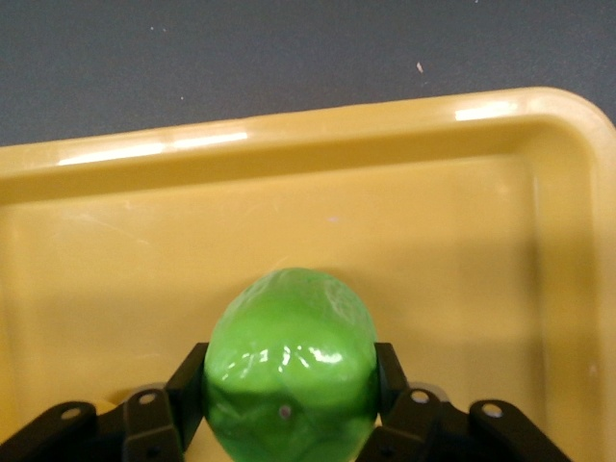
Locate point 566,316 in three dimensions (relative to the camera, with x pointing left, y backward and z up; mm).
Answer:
(-121, -174, -39)

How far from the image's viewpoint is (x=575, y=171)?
16.2 centimetres

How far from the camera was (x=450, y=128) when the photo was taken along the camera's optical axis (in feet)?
0.53

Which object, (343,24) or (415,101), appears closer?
(415,101)

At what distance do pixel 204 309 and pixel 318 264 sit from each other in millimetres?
64

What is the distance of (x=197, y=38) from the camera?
0.19 m

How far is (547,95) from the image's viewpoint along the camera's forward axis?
15.4 centimetres

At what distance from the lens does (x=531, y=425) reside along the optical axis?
97 millimetres

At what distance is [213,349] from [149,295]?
80 mm

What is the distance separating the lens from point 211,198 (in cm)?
19.0

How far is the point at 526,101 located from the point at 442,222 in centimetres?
6.4

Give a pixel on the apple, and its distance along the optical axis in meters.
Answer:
(291, 357), 0.123 meters

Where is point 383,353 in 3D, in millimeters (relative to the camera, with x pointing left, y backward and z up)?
(-28, -142, -46)

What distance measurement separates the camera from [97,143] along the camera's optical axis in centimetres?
16.6

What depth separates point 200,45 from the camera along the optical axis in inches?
7.36

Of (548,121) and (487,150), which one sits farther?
(487,150)

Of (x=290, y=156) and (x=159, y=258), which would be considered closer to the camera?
(x=290, y=156)

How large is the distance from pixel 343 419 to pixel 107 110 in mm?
184
